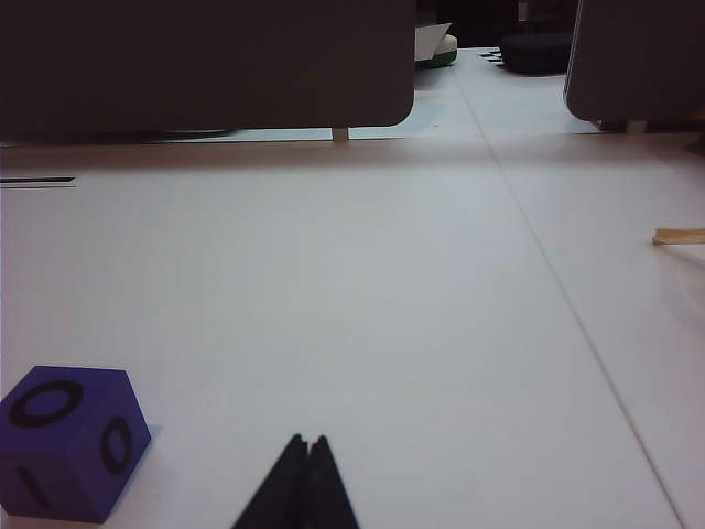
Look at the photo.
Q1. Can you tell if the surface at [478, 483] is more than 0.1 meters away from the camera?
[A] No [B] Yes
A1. [B]

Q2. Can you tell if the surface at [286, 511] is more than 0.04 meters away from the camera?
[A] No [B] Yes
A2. [B]

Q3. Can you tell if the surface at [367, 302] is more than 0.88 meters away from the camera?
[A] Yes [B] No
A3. [B]

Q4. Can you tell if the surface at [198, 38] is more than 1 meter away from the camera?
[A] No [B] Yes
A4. [A]

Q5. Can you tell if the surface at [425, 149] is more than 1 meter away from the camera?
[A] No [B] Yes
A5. [A]

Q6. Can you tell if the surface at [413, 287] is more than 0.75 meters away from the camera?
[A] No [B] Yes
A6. [A]

